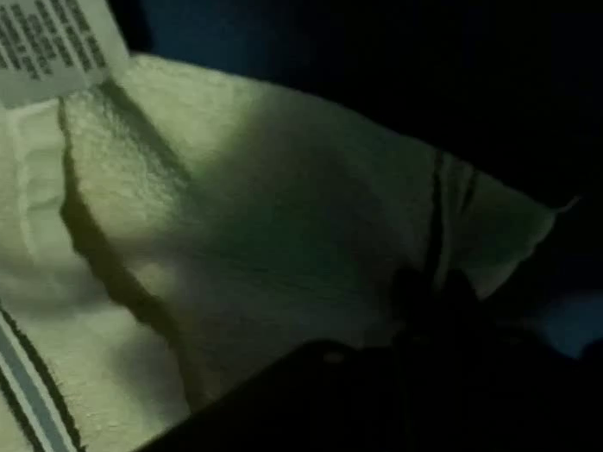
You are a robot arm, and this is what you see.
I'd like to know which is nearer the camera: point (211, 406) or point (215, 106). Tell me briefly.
Point (211, 406) is closer.
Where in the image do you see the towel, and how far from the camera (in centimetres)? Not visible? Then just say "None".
(248, 201), 17 centimetres
